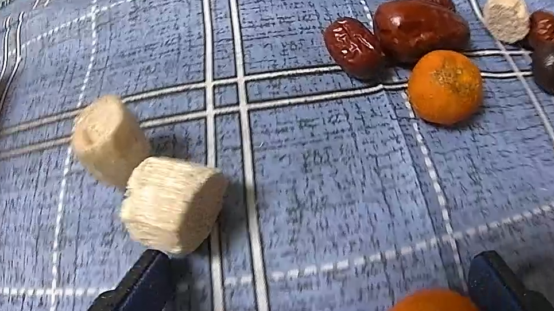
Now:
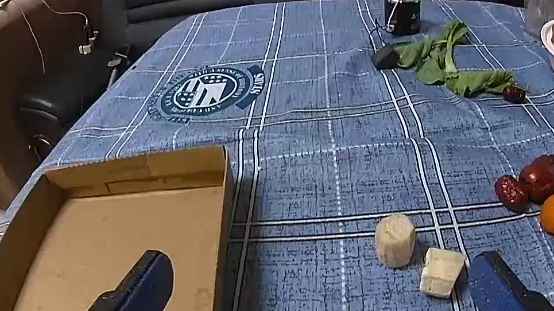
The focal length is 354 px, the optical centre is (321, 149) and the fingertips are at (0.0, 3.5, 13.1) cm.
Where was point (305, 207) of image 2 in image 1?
[46, 101]
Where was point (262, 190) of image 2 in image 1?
[13, 88]
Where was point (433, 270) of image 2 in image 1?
[137, 208]
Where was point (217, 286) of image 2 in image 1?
out of view
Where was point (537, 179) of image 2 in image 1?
[404, 23]
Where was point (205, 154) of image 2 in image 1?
out of view
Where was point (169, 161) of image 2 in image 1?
out of view
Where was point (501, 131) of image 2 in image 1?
out of view
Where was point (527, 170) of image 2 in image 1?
[388, 8]
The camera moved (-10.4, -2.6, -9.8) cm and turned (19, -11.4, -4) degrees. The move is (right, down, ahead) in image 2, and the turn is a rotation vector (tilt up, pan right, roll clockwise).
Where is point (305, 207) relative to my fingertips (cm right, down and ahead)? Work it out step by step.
Match in image 1: (46, 101)
Lens distortion: too large to triangulate
Depth by eye ≈ 27.4 cm
Right of the camera = (x − centre x) × depth / focal length = (305 − 321) × 27.4 / 354 = -1.2 cm
Down from the camera = (y − centre y) × depth / focal length = (207 − 149) × 27.4 / 354 = 4.5 cm
From the fingertips = (right, down, depth) − fingertips = (-1.2, 4.5, 27.4) − (0.0, 3.5, 13.1) = (-1.2, 1.0, 14.3) cm
Between the fingers? no
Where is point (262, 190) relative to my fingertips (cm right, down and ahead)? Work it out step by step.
Match in image 1: (13, 88)
Lens distortion: too large to triangulate
Depth by eye ≈ 29.0 cm
Right of the camera ≈ -5.0 cm
Down from the camera ≈ 3.4 cm
From the fingertips = (right, down, depth) − fingertips = (-5.0, 3.4, 29.0) − (0.0, 3.5, 13.1) = (-5.0, -0.1, 15.9) cm
Between the fingers? no
